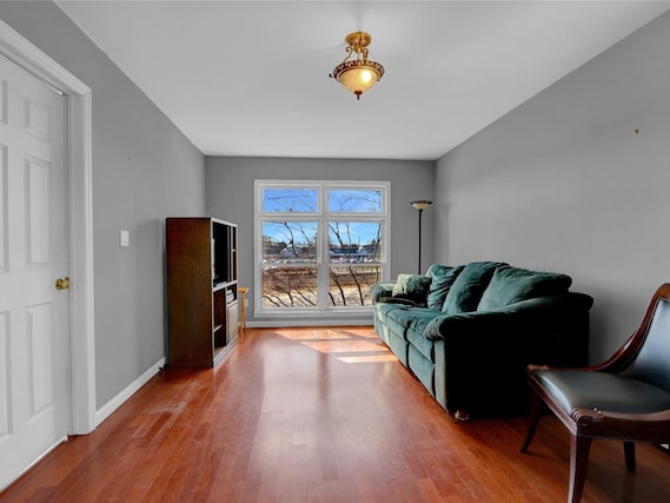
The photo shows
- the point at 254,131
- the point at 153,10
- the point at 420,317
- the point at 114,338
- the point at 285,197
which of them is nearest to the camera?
the point at 153,10

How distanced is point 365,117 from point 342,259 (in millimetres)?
2376

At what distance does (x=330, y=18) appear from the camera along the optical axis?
2125mm

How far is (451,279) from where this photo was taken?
156 inches

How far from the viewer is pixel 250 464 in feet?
6.43

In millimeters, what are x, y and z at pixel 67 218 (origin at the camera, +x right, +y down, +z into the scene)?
(-1609, -198, 2217)

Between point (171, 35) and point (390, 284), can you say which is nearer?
point (171, 35)

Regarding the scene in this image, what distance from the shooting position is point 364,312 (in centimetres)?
554

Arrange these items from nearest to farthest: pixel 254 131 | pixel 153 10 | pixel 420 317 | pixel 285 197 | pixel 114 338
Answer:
pixel 153 10 < pixel 114 338 < pixel 420 317 < pixel 254 131 < pixel 285 197

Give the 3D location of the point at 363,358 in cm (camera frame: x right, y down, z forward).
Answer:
(29, 110, 384)

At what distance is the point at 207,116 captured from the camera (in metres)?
3.66

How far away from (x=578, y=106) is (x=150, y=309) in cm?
381

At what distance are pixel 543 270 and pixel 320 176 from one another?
3.24 m

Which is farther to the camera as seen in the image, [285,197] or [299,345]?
[285,197]

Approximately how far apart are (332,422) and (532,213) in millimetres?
2460

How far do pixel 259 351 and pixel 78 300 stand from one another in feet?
7.04

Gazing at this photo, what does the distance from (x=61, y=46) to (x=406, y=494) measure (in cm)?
296

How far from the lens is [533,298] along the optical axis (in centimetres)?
261

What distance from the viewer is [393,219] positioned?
5564 mm

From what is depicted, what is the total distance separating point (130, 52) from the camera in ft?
8.16

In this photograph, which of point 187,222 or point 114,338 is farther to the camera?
point 187,222

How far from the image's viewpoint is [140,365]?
3082 mm

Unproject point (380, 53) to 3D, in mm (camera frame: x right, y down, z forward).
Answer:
(309, -1338, 2522)
